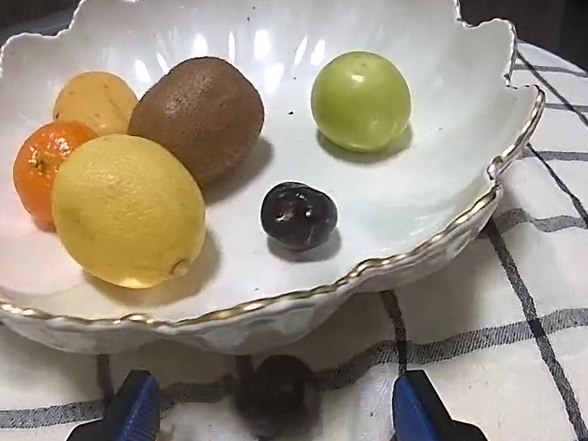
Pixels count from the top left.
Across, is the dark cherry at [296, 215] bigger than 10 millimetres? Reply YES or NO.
YES
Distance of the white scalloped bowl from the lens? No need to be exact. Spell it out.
One hundred ninety-two millimetres
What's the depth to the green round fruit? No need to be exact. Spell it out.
Two hundred two millimetres
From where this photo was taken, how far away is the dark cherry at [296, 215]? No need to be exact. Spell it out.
One hundred seventy-five millimetres
